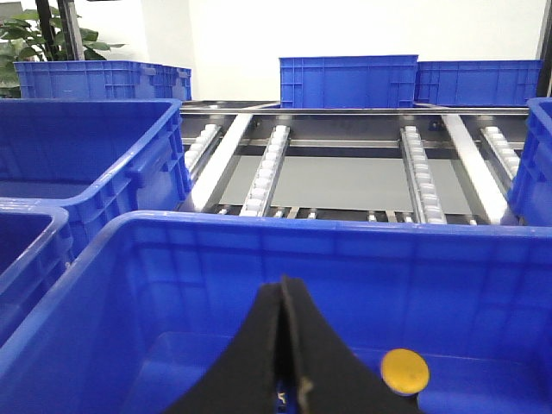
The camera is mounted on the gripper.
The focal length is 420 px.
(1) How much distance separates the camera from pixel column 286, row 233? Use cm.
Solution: 39.1 cm
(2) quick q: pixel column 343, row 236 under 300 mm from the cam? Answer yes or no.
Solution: no
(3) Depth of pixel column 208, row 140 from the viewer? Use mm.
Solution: 981 mm
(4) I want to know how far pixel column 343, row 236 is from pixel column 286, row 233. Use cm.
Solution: 5.2 cm
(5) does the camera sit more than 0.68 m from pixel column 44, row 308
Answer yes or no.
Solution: no
